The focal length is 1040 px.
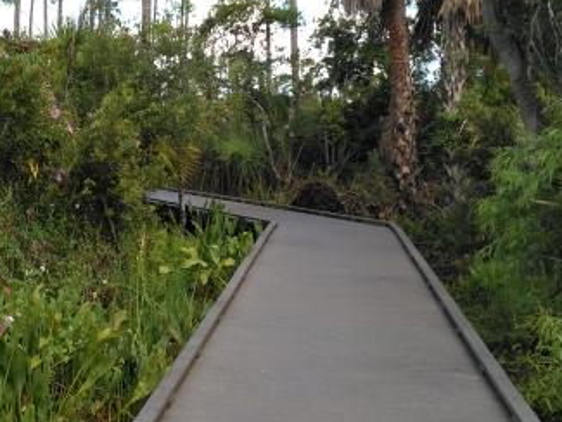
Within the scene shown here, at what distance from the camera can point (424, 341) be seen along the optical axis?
6.46 meters

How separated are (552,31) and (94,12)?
335 inches

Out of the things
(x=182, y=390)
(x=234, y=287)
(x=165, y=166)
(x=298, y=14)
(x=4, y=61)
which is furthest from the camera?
(x=298, y=14)

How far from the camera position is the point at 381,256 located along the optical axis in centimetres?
1048

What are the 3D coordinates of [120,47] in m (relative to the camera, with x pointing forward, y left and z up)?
(13.66, 2.14, 2.18)

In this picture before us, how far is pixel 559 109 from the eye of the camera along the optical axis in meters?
10.3

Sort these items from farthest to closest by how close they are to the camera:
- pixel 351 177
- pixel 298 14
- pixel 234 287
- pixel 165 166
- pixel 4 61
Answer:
1. pixel 298 14
2. pixel 351 177
3. pixel 165 166
4. pixel 4 61
5. pixel 234 287

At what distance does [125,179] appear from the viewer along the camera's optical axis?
1030 centimetres

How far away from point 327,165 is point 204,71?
14.2ft

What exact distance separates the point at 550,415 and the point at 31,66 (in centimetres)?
566

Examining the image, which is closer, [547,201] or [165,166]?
[547,201]

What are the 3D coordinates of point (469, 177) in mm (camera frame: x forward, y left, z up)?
(15019, -2586, 478)

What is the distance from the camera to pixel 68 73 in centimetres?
1345

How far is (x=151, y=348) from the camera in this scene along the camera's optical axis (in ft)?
23.6

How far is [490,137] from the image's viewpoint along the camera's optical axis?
15.4 metres

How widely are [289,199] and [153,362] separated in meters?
11.1

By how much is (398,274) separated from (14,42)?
4.77 m

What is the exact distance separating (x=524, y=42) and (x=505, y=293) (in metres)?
3.79

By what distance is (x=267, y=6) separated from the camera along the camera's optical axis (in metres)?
20.5

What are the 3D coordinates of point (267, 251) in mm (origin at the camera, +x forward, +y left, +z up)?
(10437, 146, -403)

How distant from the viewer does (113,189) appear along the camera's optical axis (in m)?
10.3

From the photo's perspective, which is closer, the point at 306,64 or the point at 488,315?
the point at 488,315

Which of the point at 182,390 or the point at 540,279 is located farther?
the point at 540,279
